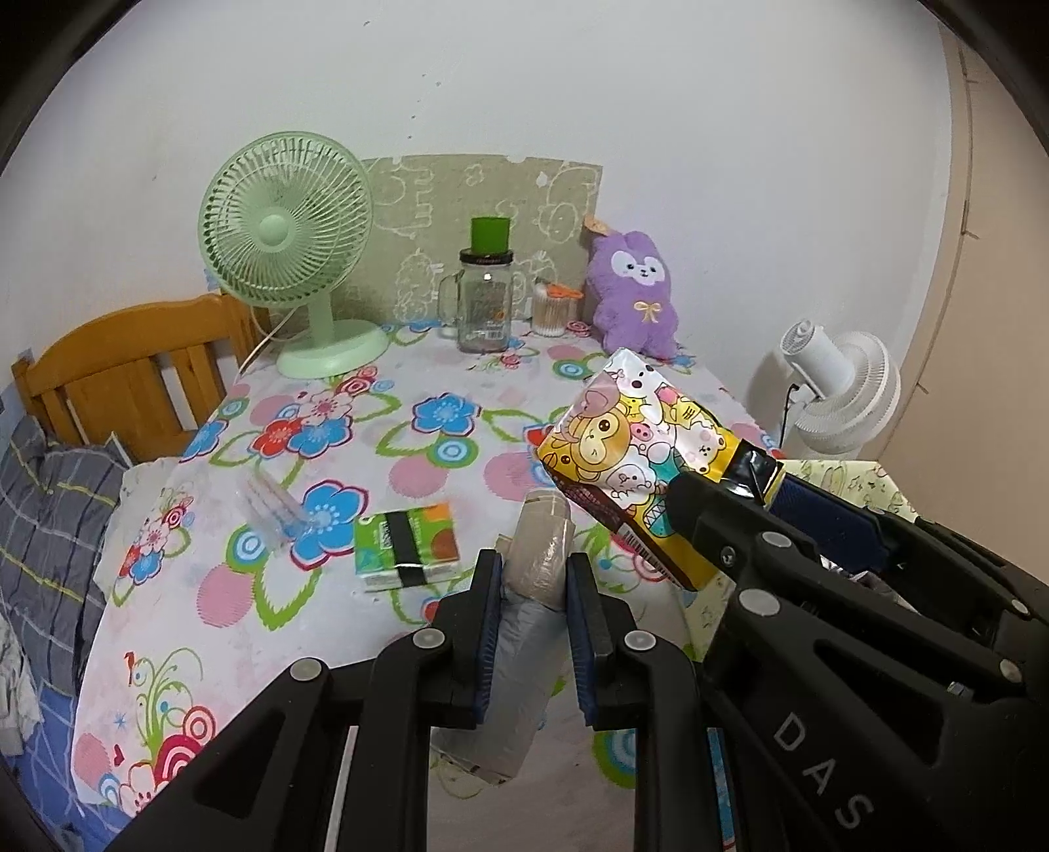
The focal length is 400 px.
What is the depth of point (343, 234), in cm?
35.5
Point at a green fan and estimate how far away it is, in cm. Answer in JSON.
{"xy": [286, 214], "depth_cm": 30.2}
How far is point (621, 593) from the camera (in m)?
0.27
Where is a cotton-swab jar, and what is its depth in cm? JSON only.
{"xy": [551, 300], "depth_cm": 56.8}
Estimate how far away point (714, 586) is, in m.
0.21
